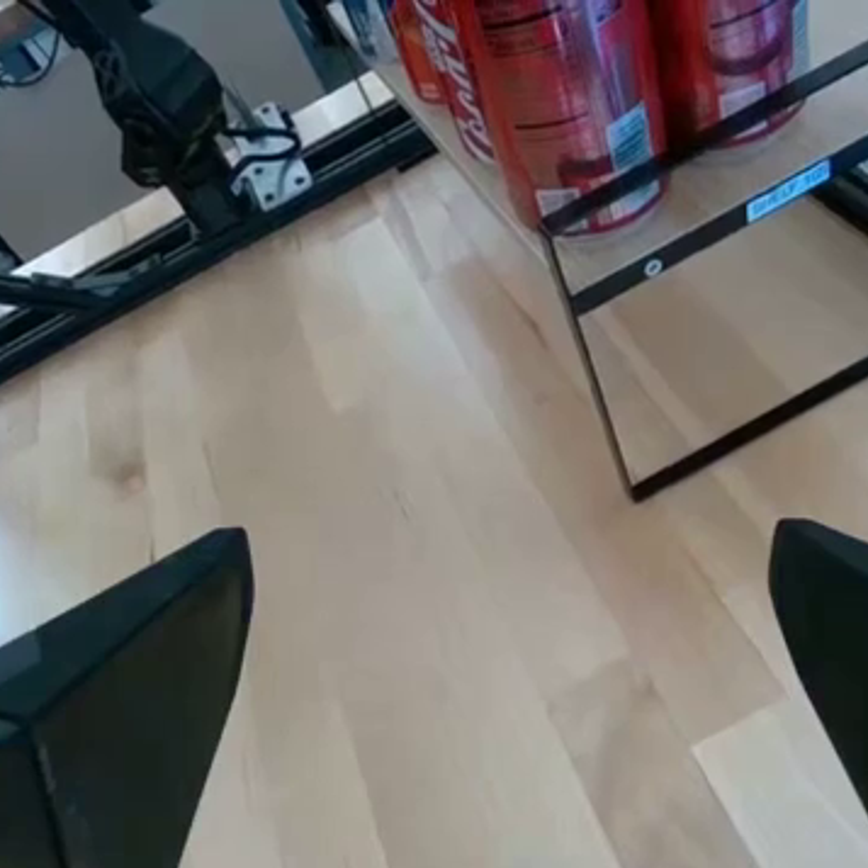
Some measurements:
To line the gripper up with the can located at (567, 59), it needs to move 3.4 cm right.
The up/down offset of the can located at (567, 59) from the tool axis, in the tool frame, is 8.0 cm up.
Moving straight along its axis, the tool tip reaches the level of the can located at (567, 59) after 18.8 cm.
